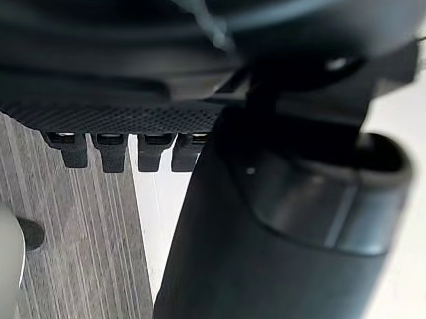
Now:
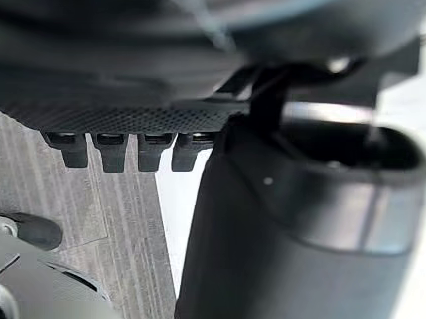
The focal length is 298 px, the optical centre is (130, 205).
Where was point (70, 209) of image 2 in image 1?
[52, 211]
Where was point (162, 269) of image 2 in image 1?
[139, 268]
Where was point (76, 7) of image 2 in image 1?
on the gripper
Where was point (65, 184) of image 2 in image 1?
[48, 187]
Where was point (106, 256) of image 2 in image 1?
[86, 256]
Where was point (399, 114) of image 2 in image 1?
hidden
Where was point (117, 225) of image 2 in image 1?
[97, 227]
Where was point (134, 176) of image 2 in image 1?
[113, 180]
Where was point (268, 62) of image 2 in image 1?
on the gripper
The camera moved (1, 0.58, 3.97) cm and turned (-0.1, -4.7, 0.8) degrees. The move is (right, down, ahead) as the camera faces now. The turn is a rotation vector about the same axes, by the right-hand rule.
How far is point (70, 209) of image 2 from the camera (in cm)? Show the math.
Same point in image 1: (52, 211)
Lens distortion: small
With the camera's turn undone = (52, 211) rotated by (0.1, 4.7, -0.8) degrees = (78, 211)
Parallax in x = 78 - 70 = 8 px, too small to triangulate
Estimated depth ~ 65.8 cm
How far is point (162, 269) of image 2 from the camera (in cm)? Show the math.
Same point in image 1: (139, 268)
Lens distortion: small
With the camera's turn undone = (139, 268) rotated by (0.1, 4.7, -0.8) degrees = (164, 268)
Parallax in x = 164 - 162 = 2 px, too small to triangulate
Estimated depth ~ 78.8 cm
